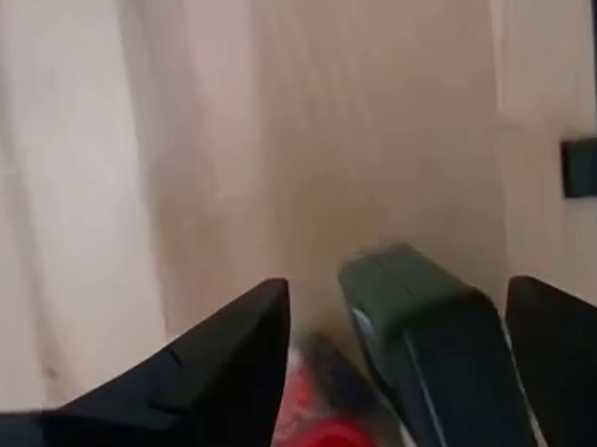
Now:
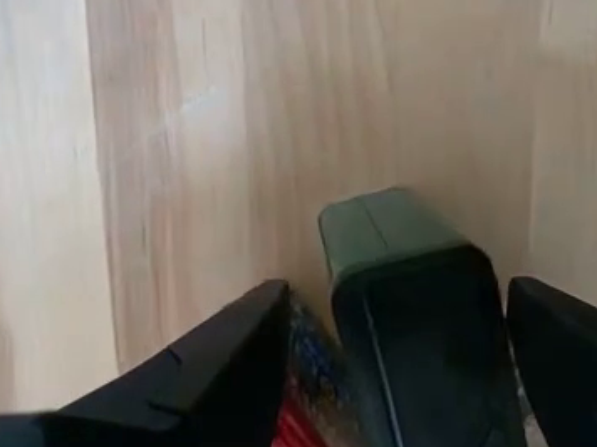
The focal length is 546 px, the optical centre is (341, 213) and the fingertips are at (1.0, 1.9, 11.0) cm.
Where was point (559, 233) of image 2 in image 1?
[532, 262]
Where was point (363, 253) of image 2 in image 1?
[397, 305]
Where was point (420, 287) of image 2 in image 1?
[445, 325]
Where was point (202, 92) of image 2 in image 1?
[233, 182]
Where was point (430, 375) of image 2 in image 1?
[461, 389]
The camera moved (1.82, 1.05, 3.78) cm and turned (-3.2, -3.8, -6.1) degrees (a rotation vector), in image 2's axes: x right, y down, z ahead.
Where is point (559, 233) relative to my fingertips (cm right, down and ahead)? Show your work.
Match in image 1: (532, 262)
Lens distortion: small
Corrected for the turn = (532, 262) rotated by (3.2, 3.8, 6.1) degrees = (568, 255)
Parallax in y = 255 − 233 = 22 px
Pixels from centre = 255 − 213 = 42 px
Depth = (focal length × move down − pixels from centre × move ahead) ÷ parallax = (546 × 1.05 − 42 × 3.78) ÷ 22 = (573.3 − 158.76) ÷ 22 = 414.54 ÷ 22 = 18.8 cm
Right of the camera = (x − centre x) × depth ÷ focal length = (559 − 341) × 18.8 ÷ 546 = 7.5 cm
Down from the camera = (y − centre y) × depth ÷ focal length = (233 − 213) × 18.8 ÷ 546 = 0.7 cm
From the fingertips = (right, down, depth) − fingertips = (7.5, 0.7, 18.8) − (1.0, 1.9, 11.0) = (6.5, -1.2, 7.8) cm
If I closed now, would that point be between the fingertips? no
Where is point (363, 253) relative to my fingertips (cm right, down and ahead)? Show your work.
Match in image 1: (397, 305)
Lens distortion: small
Corrected for the turn = (397, 305) rotated by (3.2, 3.8, 6.1) degrees = (425, 282)
Parallax in x = 425 − 363 = 62 px
Pixels from centre = 425 − 341 = 84 px
Depth = (focal length × move right − pixels from centre × move ahead) ÷ parallax = (546 × 1.82 − 84 × 3.78) ÷ 62 = (993.72 − 317.52) ÷ 62 = 676.2 ÷ 62 = 10.9 cm
Right of the camera = (x − centre x) × depth ÷ focal length = (363 − 341) × 10.9 ÷ 546 = 0.4 cm
Down from the camera = (y − centre y) × depth ÷ focal length = (253 − 213) × 10.9 ÷ 546 = 0.8 cm
From the fingertips = (right, down, depth) − fingertips = (0.4, 0.8, 10.9) − (1.0, 1.9, 11.0) = (-0.6, -1.1, -0.1) cm
If I closed now, would that point be between the fingertips? maybe
